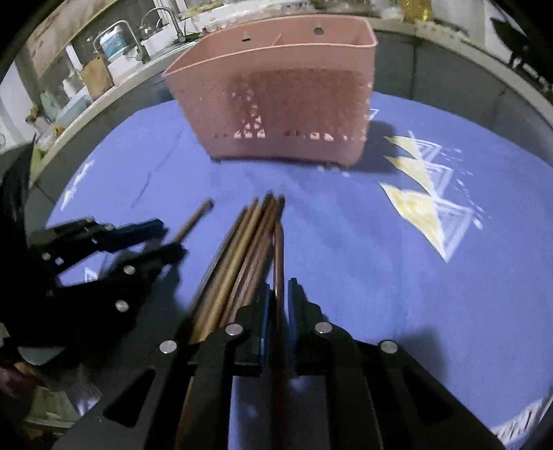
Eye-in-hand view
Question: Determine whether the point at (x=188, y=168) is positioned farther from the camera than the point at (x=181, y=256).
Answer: yes

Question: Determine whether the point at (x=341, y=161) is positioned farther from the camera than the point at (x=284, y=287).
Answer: yes

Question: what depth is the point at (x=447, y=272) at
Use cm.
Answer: about 10.8 centimetres

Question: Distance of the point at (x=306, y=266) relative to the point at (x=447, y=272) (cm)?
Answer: about 9.8 centimetres

